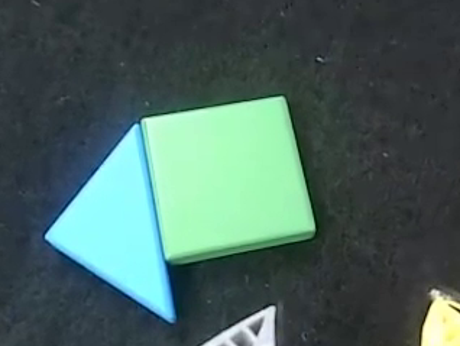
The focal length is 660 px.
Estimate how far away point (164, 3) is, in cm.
17.1
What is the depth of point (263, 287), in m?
0.16
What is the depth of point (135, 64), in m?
0.17
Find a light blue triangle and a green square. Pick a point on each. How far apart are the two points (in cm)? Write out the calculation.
Light blue triangle: at (113, 233), depth ≈ 14.8 cm
Green square: at (227, 177), depth ≈ 15.3 cm
Gap across the image ≈ 2.8 cm
Depth gap = 15.3 − 14.8 = 0.5 cm
Total distance = √(gap across the image² + depth gap²) = √(2.8² + 0.5²) = 2.8 cm
